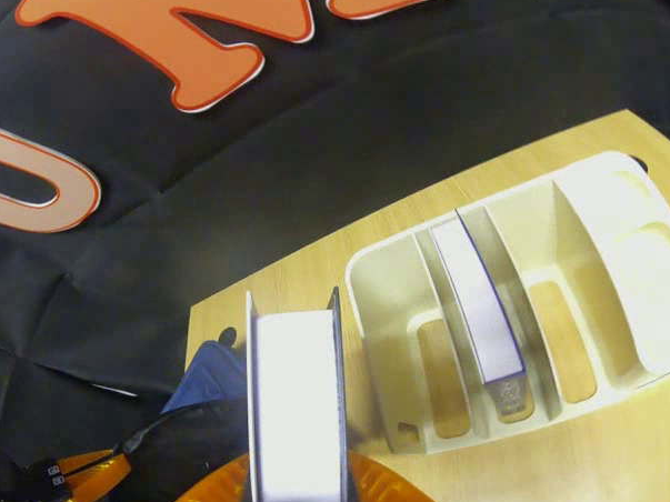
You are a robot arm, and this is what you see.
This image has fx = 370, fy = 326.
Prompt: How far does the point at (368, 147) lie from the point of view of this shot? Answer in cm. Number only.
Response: 50.7

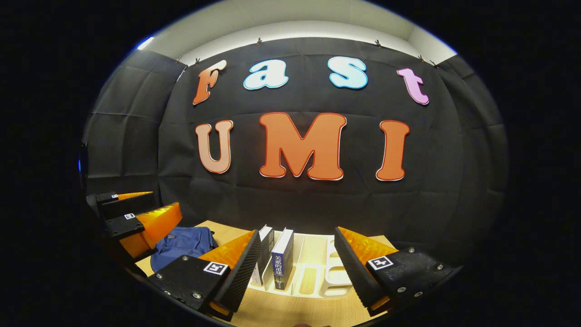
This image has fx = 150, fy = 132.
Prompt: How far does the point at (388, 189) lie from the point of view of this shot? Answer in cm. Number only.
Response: 56.5

